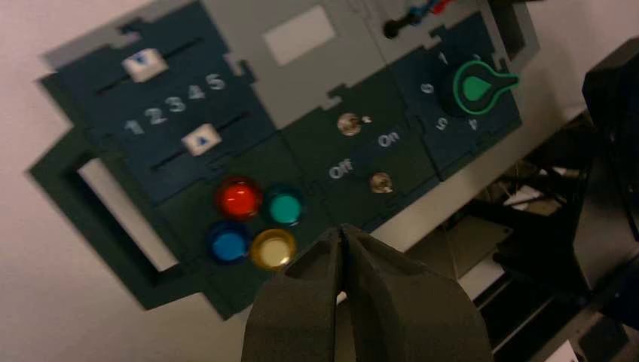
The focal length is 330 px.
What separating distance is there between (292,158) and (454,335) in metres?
0.19

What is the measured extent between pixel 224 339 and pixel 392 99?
265mm

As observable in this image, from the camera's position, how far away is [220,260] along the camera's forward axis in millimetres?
231

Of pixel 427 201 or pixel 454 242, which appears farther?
pixel 454 242

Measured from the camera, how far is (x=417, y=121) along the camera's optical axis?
0.27 meters

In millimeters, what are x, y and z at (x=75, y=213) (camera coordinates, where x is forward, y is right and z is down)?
(210, -158, 20)

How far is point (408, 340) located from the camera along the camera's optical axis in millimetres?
69

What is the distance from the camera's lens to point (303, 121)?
0.795 ft

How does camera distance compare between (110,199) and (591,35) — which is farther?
(591,35)

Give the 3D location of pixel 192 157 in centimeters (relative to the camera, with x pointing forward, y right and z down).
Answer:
(22.4, -8.7, -1.8)

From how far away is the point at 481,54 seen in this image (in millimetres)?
277

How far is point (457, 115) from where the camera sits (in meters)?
0.27

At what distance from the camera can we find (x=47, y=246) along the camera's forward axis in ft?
0.83

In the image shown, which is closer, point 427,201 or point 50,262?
point 50,262

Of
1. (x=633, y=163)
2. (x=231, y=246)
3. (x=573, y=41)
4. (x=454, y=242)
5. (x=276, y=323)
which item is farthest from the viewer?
(x=454, y=242)

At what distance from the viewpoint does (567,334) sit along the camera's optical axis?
32.8 cm

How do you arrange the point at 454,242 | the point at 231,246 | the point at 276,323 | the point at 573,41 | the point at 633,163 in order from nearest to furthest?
the point at 276,323, the point at 231,246, the point at 633,163, the point at 573,41, the point at 454,242

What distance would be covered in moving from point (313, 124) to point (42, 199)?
0.22 metres

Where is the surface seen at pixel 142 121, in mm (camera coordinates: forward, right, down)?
(212, -115, -41)

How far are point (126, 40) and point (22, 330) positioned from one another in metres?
0.24

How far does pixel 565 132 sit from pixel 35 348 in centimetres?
50.7

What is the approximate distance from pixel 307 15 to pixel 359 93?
2.66 inches

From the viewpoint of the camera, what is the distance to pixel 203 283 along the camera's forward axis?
0.777ft
